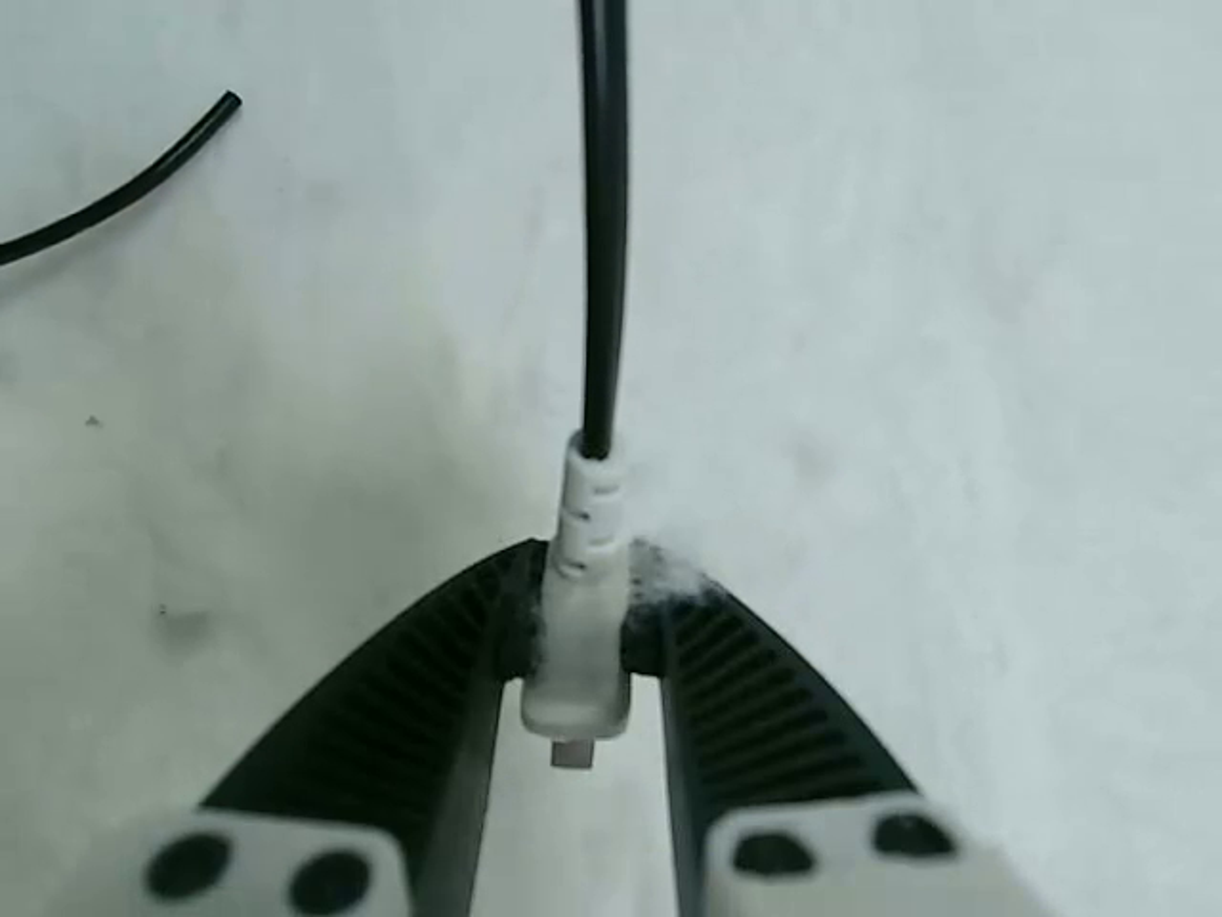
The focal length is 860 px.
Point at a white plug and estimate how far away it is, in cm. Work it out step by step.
Position in the image: (579, 688)
Edge pixels: (541, 590), (629, 590)
Size in pixels = 629 - 541 = 88 px
True size ≈ 1.2 cm
Depth = focal length × true size / size in pixels = 860 × 1.2 / 88 = 11.7 cm
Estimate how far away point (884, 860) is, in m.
0.07
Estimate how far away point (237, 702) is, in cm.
16.5
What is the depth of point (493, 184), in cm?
17.3
